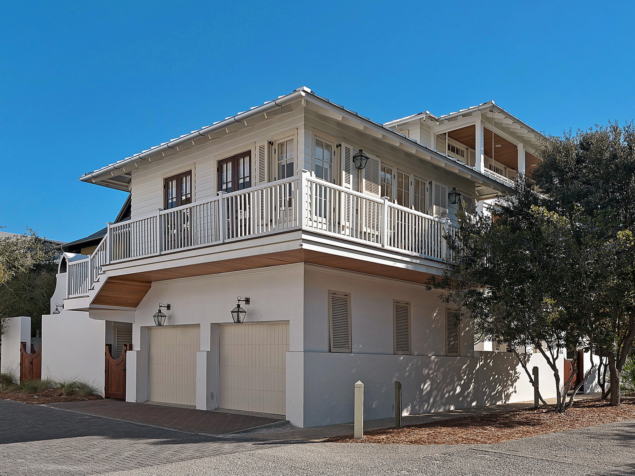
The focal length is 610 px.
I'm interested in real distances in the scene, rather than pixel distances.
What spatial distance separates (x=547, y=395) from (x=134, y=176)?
14.2 metres

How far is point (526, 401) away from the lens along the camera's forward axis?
1862 centimetres

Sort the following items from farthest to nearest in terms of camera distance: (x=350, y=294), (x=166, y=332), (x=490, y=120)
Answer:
(x=490, y=120)
(x=166, y=332)
(x=350, y=294)

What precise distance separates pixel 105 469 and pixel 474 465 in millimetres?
4818

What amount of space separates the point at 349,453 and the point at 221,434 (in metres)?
3.07

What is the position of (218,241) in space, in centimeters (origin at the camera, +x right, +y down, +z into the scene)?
(-201, 7, 1256)

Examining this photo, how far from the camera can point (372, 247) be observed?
1248cm

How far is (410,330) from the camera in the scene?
15.3 metres

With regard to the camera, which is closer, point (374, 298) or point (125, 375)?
point (374, 298)

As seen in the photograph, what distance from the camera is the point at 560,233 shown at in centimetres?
1158

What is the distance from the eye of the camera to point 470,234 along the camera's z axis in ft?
42.5

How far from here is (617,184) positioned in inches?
524

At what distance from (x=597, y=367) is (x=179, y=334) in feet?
36.7

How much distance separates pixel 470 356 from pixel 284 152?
795 centimetres

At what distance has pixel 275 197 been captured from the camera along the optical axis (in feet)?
37.9

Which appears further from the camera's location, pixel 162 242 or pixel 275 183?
pixel 162 242

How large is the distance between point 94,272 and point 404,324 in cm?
842

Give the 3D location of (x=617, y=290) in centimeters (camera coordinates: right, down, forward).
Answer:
(602, 106, 1205)

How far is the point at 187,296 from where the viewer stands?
51.5ft

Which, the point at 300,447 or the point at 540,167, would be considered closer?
the point at 300,447

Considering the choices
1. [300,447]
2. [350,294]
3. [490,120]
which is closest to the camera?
[300,447]

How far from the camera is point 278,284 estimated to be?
13.3m

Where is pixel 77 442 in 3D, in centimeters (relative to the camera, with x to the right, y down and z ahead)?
(-395, 336, 1023)
